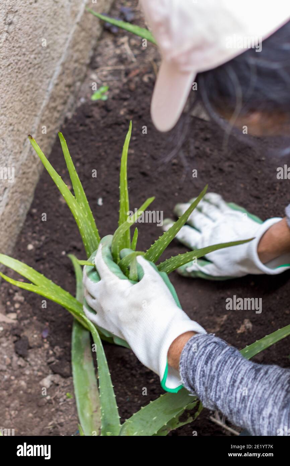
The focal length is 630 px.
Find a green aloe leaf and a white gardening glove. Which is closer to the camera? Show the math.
Green aloe leaf: pixel (83, 369), depth ≈ 79.5 cm
White gardening glove: pixel (136, 310), depth ≈ 70.5 cm
Depths: 70.5 < 79.5
Closer to the camera: white gardening glove
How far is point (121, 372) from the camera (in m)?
0.81
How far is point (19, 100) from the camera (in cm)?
82.0
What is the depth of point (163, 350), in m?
0.67
